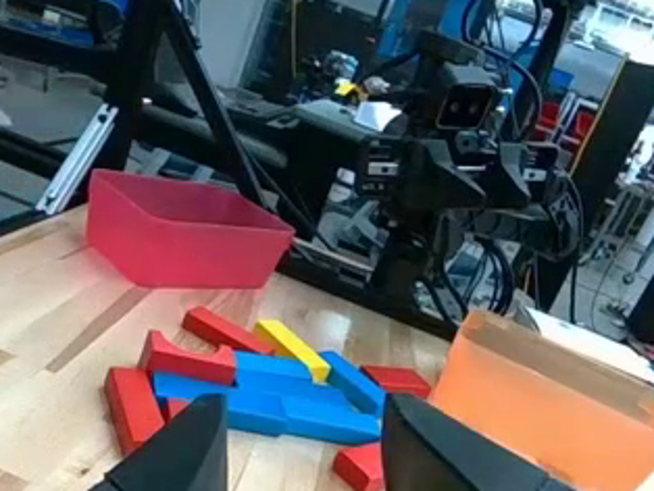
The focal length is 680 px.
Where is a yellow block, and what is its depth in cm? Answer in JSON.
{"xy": [290, 346], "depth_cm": 55.5}
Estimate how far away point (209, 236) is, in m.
0.615
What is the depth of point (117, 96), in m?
0.750
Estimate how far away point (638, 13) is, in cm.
398.7
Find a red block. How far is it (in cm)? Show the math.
Pixel: (207, 325)
Opposite edges: (186, 314), (268, 355)
Size in pixels = sqrt((268 - 186)^2 + (355 - 314)^2) = 92 px
Physical size ≈ 7.5 cm
Depth = focal length * physical size / size in pixels = 680 * 7.5 / 92 = 55.4 cm
